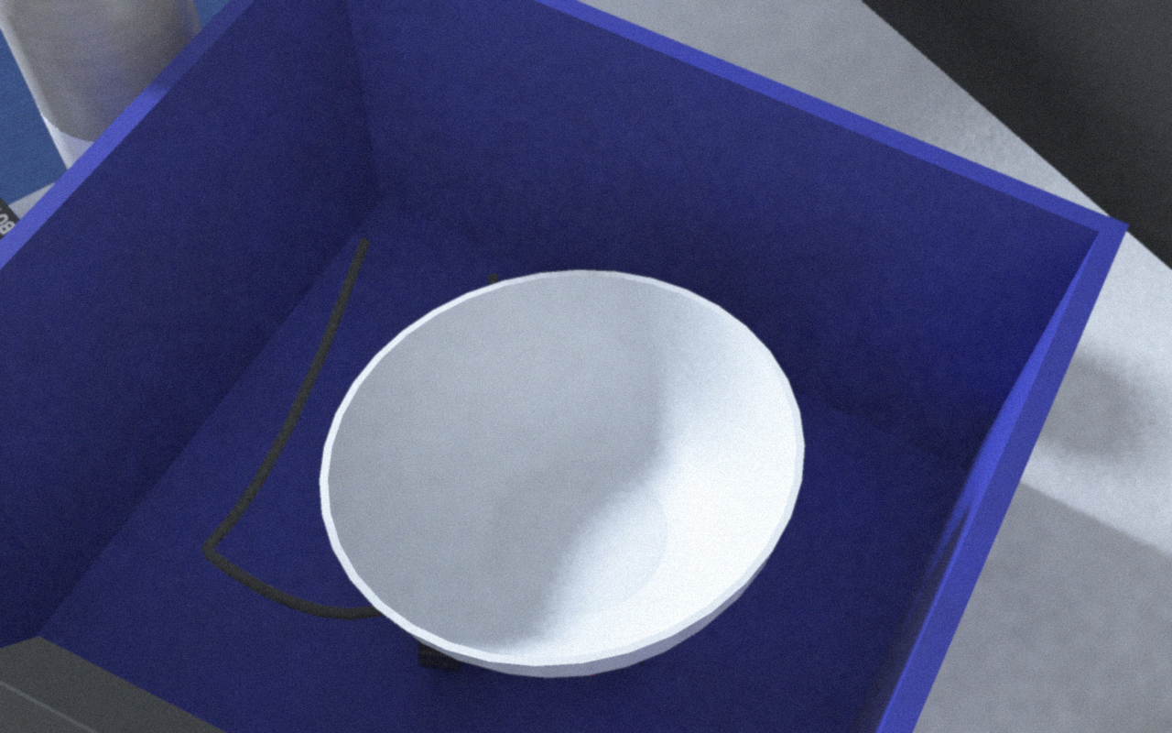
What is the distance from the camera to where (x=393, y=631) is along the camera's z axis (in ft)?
2.316

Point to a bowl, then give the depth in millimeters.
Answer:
[562, 472], 601 millimeters

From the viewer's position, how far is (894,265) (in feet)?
2.152

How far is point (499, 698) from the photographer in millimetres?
689

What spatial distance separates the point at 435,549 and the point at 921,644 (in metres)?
0.201

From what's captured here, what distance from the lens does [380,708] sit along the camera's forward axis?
2.248 feet

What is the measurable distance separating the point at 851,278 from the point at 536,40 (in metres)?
0.191

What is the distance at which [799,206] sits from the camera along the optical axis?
0.657 meters

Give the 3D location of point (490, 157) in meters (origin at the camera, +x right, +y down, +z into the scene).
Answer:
(-0.052, -0.114, 0.755)

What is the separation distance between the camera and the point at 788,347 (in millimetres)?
754

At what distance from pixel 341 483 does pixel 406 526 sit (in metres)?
0.038

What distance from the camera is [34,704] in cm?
44.5

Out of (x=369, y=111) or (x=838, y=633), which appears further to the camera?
(x=369, y=111)

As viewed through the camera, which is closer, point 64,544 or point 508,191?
point 64,544

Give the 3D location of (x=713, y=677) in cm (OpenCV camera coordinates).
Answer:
(6.4, 15.6, 69.6)

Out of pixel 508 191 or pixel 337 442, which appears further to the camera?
pixel 508 191

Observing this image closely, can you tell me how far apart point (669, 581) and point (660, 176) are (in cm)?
22.6

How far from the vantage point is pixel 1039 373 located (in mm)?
538
